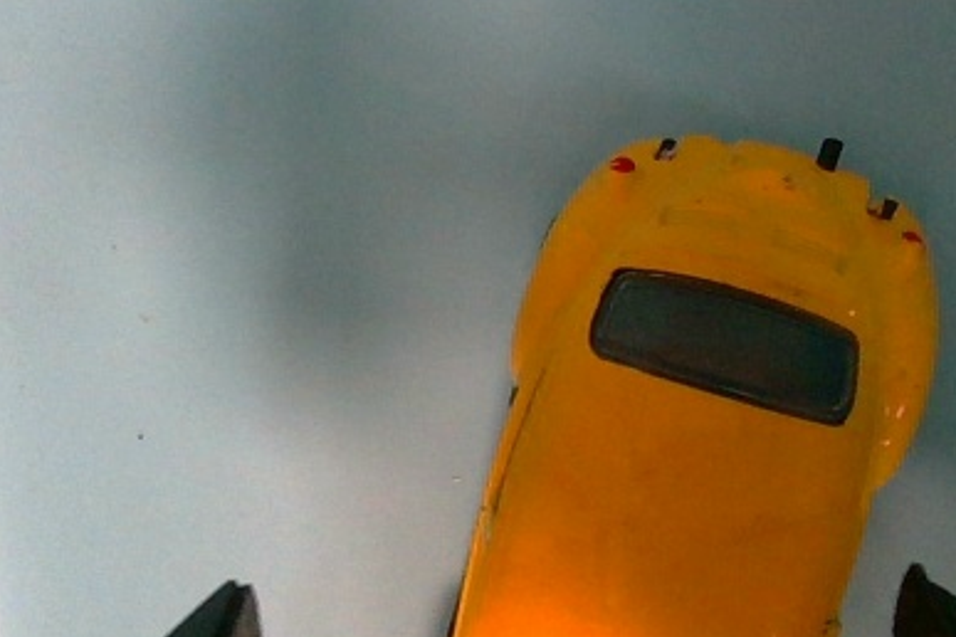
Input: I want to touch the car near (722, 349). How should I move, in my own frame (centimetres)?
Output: To get to the car near (722, 349): 1.5 centimetres right, 2.5 centimetres up and 0.5 centimetres forward.
